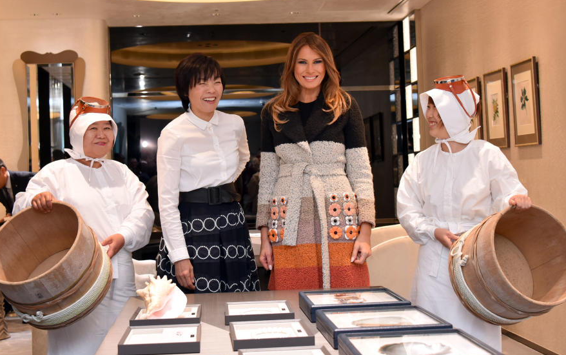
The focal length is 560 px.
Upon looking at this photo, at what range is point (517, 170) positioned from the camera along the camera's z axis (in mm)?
4480

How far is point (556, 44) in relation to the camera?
3.87 metres

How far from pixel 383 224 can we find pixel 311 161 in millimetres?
4956

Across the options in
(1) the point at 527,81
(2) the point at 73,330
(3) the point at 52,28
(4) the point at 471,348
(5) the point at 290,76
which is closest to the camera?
(4) the point at 471,348

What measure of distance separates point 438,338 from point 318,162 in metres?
1.17

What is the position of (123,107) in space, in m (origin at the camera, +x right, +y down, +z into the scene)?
(-1.98, -0.87, 6.92)

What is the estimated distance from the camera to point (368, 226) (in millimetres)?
2180

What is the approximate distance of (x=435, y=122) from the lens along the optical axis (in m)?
2.14

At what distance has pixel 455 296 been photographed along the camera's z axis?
1949 mm

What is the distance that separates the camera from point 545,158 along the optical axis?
4078mm

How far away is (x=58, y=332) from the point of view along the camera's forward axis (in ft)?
6.48

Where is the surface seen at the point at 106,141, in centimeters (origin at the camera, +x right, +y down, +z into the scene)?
(-73, -15, 230)

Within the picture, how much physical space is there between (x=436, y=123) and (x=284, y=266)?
31.5 inches

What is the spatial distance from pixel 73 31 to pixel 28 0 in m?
0.87

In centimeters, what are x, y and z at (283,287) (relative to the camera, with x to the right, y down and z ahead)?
(0, 42, 214)

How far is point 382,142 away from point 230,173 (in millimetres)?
4968

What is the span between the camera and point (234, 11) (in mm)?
6255

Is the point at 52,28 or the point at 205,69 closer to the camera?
the point at 205,69

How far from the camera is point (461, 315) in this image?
187 cm

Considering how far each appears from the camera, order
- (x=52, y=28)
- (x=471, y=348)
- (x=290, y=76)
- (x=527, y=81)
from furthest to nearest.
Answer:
(x=52, y=28) > (x=527, y=81) > (x=290, y=76) > (x=471, y=348)

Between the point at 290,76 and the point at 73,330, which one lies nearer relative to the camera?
the point at 73,330

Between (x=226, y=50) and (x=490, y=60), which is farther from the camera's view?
(x=226, y=50)

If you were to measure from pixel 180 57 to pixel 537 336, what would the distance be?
4979 mm
